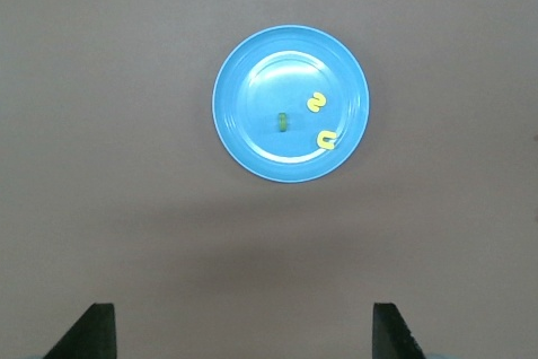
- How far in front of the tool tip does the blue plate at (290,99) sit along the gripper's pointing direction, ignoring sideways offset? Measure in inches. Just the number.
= 16.4
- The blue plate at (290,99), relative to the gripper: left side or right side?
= right
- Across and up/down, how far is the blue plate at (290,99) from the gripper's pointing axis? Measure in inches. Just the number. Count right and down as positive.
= [1.3, -3.5]
